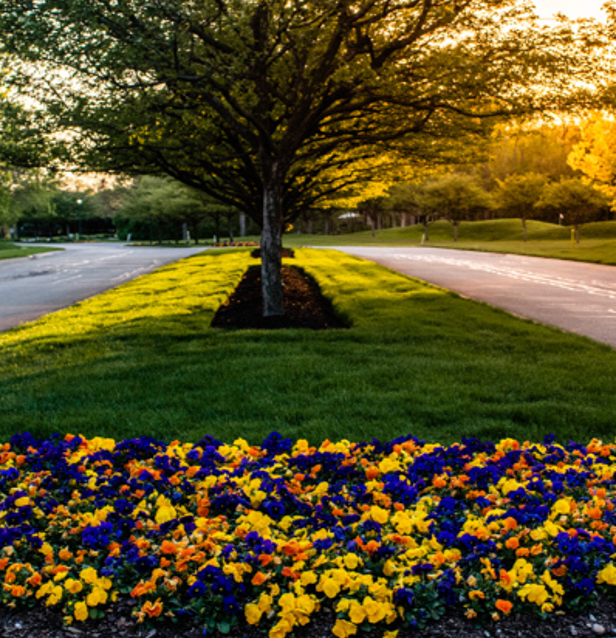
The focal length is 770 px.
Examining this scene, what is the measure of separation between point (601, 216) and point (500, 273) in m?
42.5

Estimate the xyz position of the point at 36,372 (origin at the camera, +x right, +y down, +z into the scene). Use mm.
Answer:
(-2791, 549, 7792)

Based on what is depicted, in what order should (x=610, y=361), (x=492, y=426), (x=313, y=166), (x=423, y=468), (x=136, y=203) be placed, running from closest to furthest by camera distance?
(x=423, y=468) < (x=492, y=426) < (x=610, y=361) < (x=313, y=166) < (x=136, y=203)

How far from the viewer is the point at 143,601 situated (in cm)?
302

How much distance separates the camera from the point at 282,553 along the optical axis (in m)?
3.31

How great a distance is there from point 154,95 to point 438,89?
3735mm

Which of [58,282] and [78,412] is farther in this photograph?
[58,282]

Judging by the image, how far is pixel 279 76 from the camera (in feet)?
36.8

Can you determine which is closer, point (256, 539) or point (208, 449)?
point (256, 539)

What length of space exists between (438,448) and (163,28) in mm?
5943

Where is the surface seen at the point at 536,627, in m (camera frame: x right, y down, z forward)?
(0.86, 1.17, 2.96)

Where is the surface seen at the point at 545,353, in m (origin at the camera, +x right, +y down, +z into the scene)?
(2.65, 0.39, 8.78)

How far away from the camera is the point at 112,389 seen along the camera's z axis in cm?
701

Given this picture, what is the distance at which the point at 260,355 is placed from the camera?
8.51m

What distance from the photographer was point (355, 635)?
9.47ft

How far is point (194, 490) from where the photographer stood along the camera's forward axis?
13.7 feet

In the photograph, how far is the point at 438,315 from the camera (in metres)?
11.9

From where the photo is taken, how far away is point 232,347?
9.03 m

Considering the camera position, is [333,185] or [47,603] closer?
[47,603]

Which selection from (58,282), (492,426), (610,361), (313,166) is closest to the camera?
(492,426)

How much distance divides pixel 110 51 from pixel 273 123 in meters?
3.79

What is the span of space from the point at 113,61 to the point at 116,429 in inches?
177

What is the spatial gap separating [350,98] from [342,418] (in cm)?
577
